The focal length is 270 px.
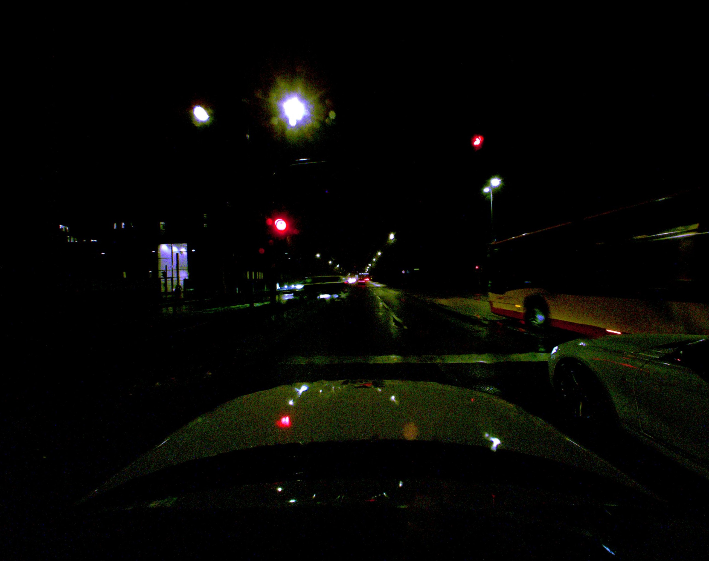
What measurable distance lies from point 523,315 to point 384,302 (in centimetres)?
926

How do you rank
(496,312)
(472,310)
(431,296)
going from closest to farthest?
(496,312)
(472,310)
(431,296)

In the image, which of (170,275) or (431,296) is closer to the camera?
(431,296)

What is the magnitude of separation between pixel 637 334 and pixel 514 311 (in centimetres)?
595

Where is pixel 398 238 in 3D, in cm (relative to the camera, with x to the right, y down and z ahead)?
(837, -856, 5671)

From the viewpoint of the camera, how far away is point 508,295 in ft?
28.5

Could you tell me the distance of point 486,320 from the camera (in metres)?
9.29

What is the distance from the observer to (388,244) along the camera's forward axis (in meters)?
57.9

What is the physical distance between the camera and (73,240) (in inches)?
113

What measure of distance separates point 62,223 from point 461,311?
40.1 feet

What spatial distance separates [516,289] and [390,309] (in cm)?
637

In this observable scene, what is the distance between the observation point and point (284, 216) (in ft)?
28.8

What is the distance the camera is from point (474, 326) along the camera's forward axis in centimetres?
838

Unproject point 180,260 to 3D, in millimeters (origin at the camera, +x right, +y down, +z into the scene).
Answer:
(-19376, -1957, 28644)

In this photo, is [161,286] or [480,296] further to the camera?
[161,286]

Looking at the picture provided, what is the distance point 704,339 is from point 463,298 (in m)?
17.3

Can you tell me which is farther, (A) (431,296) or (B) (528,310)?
(A) (431,296)

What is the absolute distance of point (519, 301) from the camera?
26.5ft

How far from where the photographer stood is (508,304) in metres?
8.64

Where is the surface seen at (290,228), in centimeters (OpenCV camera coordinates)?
(-229, -164, 881)

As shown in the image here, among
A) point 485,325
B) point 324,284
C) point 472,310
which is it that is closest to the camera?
point 485,325

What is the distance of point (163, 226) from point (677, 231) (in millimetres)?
53512

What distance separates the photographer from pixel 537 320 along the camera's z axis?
724cm
